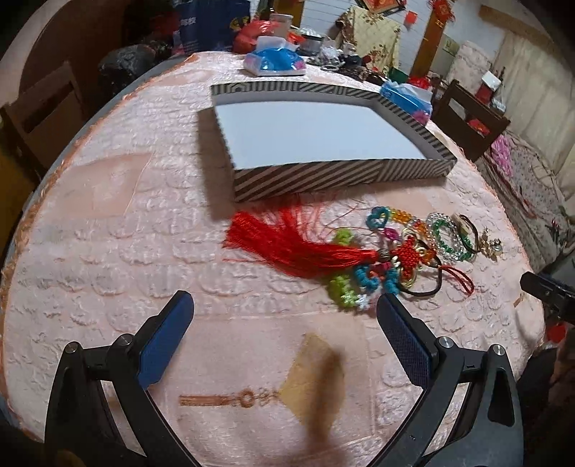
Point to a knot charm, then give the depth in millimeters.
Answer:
(298,244), 168 millimeters

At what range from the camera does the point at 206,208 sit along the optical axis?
0.18 metres

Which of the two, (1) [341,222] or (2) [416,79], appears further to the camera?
(2) [416,79]

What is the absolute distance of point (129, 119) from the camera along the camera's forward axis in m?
0.26

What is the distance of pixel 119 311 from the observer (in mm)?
117

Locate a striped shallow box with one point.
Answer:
(338, 180)

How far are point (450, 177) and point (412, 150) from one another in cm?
8.0

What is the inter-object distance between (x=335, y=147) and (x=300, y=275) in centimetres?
17.7

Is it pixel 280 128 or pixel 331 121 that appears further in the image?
pixel 331 121

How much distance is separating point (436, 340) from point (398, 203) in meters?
0.18

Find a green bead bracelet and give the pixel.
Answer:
(449, 237)

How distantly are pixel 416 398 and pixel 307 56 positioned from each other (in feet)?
3.19

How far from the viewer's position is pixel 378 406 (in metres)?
0.10

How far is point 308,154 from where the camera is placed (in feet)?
0.78

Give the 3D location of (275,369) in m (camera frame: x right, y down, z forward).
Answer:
(-0.006, 0.082, 0.117)

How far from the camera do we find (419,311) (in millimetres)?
149

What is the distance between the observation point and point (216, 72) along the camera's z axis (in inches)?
16.38

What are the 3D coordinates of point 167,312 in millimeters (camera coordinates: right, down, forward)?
(-52, 35, 85)

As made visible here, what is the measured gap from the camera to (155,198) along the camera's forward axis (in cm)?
17.7

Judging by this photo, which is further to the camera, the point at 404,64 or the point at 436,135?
the point at 404,64
